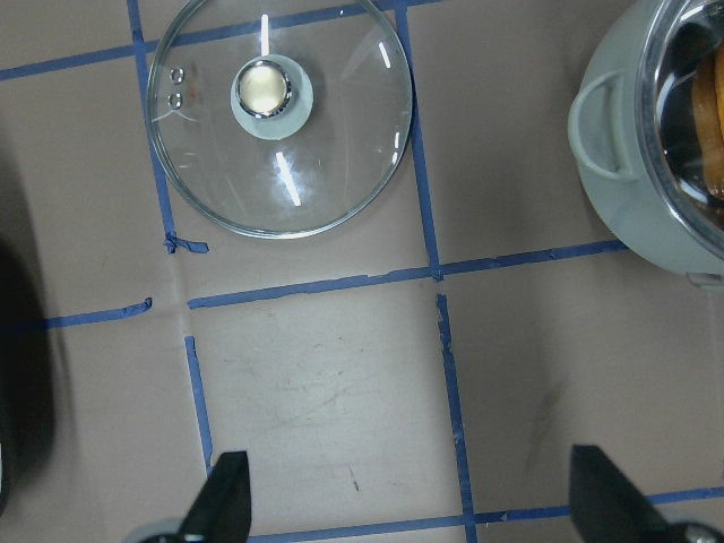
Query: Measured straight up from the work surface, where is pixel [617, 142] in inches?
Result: 4.8
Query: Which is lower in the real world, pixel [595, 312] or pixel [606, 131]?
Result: pixel [595, 312]
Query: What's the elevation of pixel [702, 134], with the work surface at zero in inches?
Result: 1.5
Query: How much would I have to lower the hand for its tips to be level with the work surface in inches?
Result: 12.7
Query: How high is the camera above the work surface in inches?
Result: 18.8
